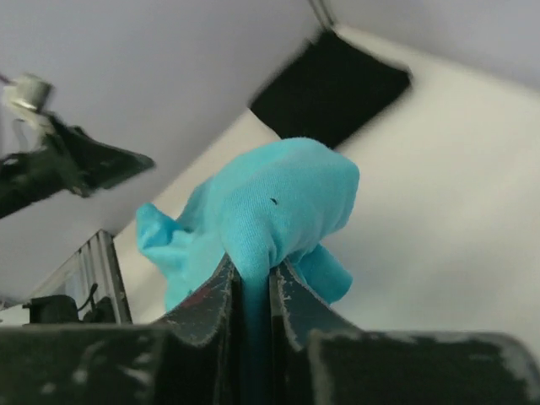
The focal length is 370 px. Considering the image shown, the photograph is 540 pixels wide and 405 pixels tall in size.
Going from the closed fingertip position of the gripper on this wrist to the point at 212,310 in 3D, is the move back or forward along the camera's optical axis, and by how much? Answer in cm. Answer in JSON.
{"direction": "back", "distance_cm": 6.6}

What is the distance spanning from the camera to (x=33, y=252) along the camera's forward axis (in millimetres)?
845

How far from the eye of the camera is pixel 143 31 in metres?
0.687

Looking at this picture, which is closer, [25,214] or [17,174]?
[17,174]

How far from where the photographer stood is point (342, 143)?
618 millimetres

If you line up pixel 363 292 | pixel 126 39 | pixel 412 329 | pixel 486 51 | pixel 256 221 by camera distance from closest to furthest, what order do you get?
pixel 256 221, pixel 412 329, pixel 363 292, pixel 486 51, pixel 126 39

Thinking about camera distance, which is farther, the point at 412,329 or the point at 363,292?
the point at 363,292

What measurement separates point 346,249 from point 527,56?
341 mm

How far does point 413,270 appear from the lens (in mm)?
456

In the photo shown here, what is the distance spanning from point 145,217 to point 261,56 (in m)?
0.535

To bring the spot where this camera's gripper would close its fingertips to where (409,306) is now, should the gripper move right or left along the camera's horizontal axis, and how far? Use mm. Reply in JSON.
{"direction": "right", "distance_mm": 172}

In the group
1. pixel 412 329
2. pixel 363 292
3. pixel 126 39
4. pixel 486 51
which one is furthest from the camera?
pixel 126 39

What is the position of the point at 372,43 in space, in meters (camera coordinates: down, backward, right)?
(-0.321, -0.736, 0.207)

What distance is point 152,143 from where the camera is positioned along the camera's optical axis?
823 millimetres

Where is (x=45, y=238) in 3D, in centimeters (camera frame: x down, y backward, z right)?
(8.3, -84.0, -52.3)

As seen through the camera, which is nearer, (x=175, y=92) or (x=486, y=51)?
(x=486, y=51)

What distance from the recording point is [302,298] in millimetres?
93

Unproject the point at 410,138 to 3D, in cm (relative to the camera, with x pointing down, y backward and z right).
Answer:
(-9.8, -56.3, 21.7)

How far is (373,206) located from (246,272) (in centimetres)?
45.3

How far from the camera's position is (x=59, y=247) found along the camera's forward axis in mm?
868

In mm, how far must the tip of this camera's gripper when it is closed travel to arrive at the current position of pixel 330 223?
34

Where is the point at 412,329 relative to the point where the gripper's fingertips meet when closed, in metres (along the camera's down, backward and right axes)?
(0.126, -0.272, 0.170)

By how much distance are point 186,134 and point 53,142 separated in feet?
1.446

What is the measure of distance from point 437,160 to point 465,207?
0.283 ft

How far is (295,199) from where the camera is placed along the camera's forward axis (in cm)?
13.5

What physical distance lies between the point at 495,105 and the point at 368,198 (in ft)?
0.728

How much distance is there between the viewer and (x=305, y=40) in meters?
0.850
